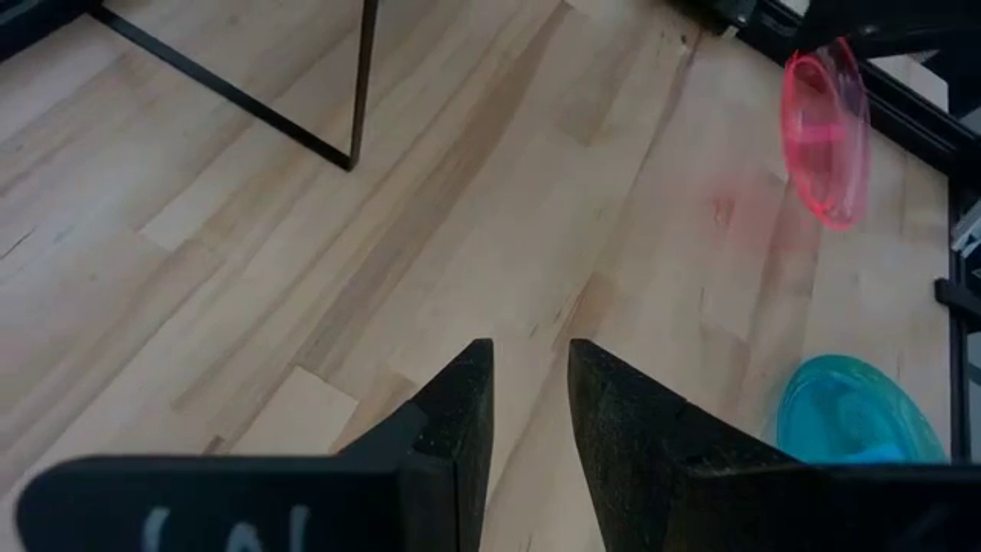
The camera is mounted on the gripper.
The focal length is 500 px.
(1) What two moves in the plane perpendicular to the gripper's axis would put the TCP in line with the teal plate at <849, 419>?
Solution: right: 26.8 cm; down: 17.8 cm
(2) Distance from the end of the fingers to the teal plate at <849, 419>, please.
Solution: 39.6 cm
